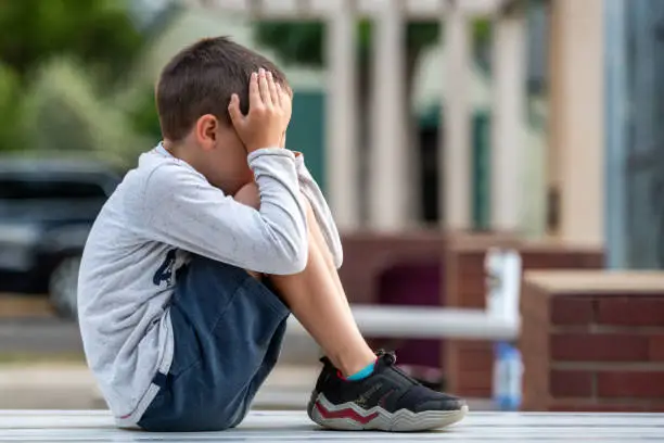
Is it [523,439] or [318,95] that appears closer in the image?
[523,439]

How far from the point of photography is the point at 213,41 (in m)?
3.07

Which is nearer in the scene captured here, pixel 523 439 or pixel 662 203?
pixel 523 439

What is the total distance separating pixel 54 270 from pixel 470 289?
9.59m

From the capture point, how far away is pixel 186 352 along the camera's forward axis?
9.62ft

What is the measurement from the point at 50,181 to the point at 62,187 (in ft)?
0.57

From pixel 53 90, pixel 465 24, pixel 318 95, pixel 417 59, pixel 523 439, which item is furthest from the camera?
pixel 53 90

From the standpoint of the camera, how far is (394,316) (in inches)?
283

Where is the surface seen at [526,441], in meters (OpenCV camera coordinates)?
(0.34, 0.39, 2.73)

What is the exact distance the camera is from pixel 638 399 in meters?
3.78

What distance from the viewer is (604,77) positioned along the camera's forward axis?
7.71m

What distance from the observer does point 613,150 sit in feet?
26.7

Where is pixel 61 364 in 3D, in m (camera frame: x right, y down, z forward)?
(-1.97, 1.04, 11.27)

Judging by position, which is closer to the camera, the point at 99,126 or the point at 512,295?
the point at 512,295

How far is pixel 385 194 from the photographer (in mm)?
11086

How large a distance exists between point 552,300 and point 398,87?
7308 millimetres

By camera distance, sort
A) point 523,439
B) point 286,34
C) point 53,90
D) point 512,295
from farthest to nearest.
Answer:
point 53,90
point 286,34
point 512,295
point 523,439

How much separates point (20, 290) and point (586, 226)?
1049 cm

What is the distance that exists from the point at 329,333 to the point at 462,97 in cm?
789

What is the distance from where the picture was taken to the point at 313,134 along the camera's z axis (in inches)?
575

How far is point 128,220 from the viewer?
2992 mm

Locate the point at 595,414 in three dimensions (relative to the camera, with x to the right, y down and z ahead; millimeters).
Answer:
(540, 395, 3186)

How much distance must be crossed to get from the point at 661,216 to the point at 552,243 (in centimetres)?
63
